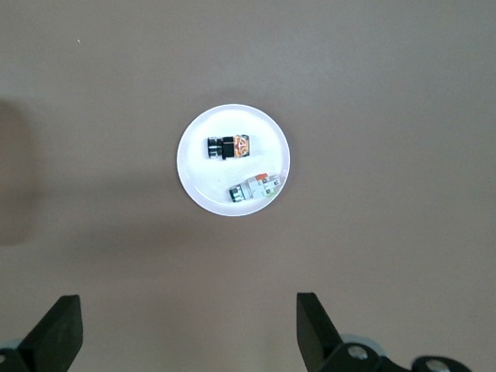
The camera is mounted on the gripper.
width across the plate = 187 mm
